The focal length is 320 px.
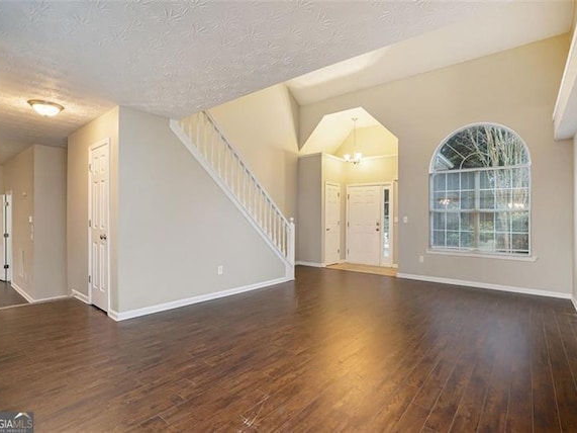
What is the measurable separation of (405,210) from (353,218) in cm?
230

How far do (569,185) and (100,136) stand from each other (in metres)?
6.69

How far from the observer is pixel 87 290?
4591 millimetres

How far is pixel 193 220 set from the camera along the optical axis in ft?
14.9

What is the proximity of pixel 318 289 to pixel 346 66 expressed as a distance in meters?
4.54

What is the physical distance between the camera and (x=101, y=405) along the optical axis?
2.10 meters

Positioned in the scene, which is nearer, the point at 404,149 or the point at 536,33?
the point at 536,33

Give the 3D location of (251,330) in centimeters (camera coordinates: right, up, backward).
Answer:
(-40, -124, -348)

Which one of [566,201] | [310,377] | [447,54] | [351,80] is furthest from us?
[351,80]

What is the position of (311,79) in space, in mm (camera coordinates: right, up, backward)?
(536, 3122, -7293)

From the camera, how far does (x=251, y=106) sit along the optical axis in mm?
7009

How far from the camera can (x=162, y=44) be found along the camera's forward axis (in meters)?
2.43

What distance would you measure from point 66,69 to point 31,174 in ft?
12.7

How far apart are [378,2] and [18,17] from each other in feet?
7.60

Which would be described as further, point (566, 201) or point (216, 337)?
point (566, 201)

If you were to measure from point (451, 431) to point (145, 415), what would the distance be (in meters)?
1.82

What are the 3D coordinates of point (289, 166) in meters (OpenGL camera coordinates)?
(0.03, 1.26, -8.09)

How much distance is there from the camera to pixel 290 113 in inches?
313

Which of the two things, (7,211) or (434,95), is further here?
(7,211)

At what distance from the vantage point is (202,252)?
4.64 m

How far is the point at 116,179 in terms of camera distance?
3831 millimetres

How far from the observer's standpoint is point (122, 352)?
293 centimetres

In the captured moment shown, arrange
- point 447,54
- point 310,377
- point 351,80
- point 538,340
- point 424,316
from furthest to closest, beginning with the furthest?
point 351,80
point 447,54
point 424,316
point 538,340
point 310,377
